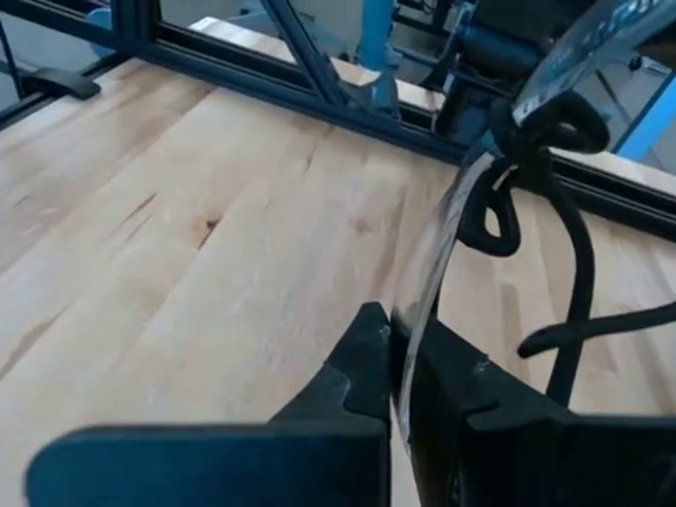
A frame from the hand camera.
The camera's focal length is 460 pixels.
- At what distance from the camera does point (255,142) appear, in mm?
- Estimated at 426 mm.
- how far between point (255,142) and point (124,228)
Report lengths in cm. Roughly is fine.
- They're about 16 cm apart.
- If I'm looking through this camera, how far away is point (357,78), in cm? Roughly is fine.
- 59 cm from the camera.
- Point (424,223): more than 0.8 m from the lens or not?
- no
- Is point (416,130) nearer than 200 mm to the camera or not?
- no
